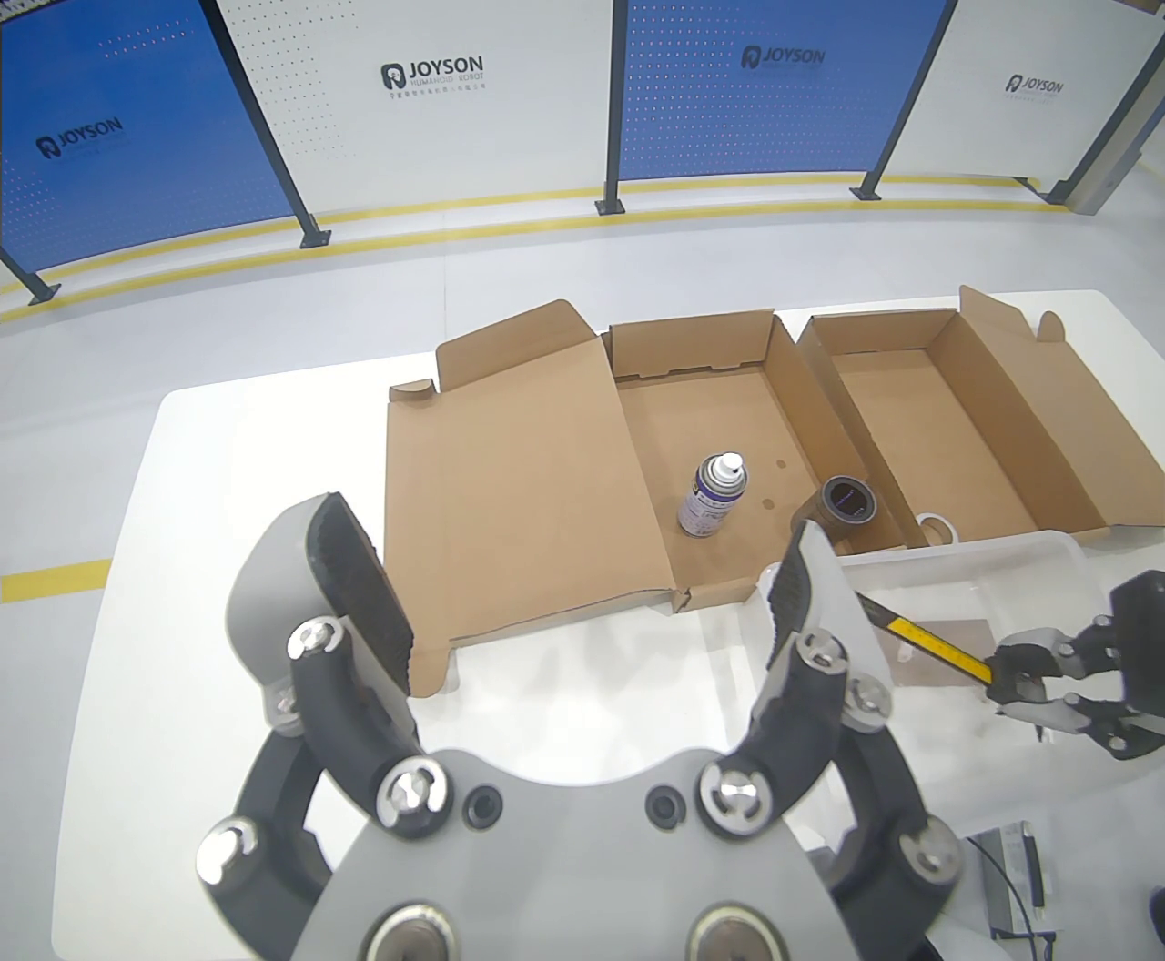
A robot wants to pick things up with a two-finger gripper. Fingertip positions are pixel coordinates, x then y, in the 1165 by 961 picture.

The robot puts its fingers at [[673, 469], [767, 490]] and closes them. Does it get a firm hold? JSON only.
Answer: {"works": true}

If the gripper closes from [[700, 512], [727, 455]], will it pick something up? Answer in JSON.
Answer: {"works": true}

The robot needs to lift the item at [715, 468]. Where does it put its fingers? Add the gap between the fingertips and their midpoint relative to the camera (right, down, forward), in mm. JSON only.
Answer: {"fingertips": [[694, 460], [736, 511]], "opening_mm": 60, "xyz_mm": [126, -10, 386]}

